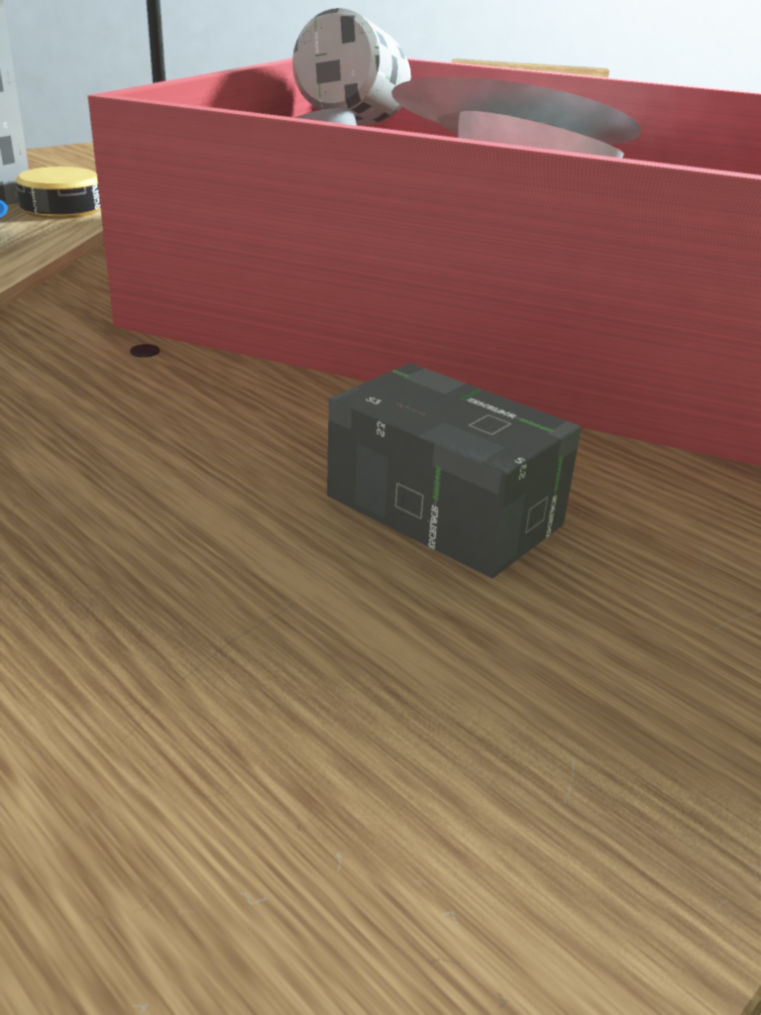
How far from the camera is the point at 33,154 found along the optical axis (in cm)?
124.8

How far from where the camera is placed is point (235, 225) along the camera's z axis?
64.3 cm

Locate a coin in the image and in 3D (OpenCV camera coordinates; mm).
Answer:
(145,350), at (-177, -118, 687)

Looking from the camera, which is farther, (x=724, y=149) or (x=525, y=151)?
(x=724, y=149)

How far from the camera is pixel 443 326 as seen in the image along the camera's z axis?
618 millimetres

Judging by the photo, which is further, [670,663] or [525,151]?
[525,151]

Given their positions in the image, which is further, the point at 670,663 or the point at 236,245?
the point at 236,245

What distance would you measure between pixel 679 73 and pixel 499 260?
264.5 cm

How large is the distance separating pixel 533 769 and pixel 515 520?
139mm

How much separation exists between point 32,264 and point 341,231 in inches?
13.70

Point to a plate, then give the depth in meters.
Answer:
[513,103], 0.707 meters

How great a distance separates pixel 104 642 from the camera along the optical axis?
409 mm

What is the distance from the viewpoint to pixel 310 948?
0.954ft

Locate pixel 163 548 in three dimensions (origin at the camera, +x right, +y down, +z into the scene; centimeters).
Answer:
(-11.3, 2.1, 47.3)

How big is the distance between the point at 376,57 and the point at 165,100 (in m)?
0.194

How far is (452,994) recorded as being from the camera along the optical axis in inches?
11.02

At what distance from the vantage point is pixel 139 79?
9.713 ft

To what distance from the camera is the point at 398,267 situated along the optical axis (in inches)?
24.03

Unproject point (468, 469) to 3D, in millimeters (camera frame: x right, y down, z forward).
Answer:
(43, -19, 445)
